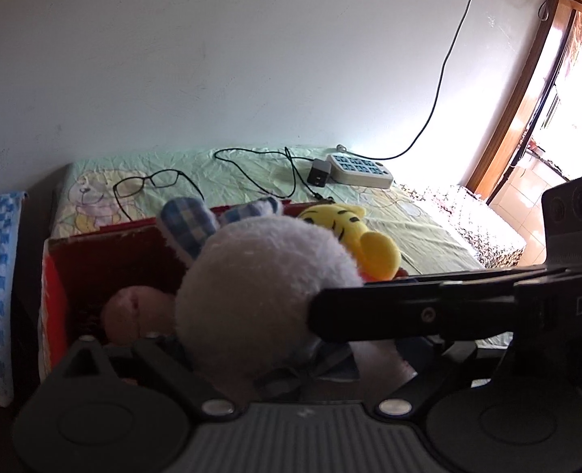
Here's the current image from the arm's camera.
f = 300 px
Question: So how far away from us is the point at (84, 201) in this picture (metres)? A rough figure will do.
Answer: ~0.41 m

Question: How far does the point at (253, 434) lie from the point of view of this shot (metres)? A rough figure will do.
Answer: ~0.05 m

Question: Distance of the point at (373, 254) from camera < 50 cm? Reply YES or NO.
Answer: YES

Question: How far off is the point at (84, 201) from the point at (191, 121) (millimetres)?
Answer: ~292 mm

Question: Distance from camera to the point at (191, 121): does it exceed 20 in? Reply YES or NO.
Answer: YES

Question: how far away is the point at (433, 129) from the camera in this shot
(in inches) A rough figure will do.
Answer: ~40 in

